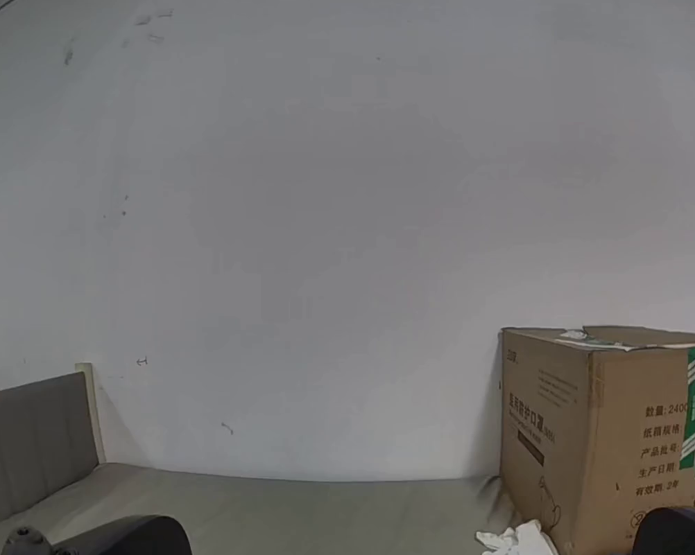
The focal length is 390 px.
Prompt: Along the viewing direction, how far away is pixel [159, 316], in cm? No need to be exact.
Response: ~132 centimeters

Prompt: Is pixel [225, 548] nearer to the camera than pixel [238, 60], or the other way round?
Response: pixel [225, 548]

Prompt: What distance is pixel [442, 412] from the camera at, in cm? No need to be exact.
Response: ~118 centimeters

Prompt: How far does the camera sit from pixel [93, 442], in cm? No need to be exact.
Response: ~125 centimeters

Prompt: What distance separates pixel [435, 468] from the camera, in cm? No need to be exact.
Response: ~117 centimeters

Prompt: the depth at pixel [662, 145], in cm? No need to be exact.
Response: ~113 centimeters

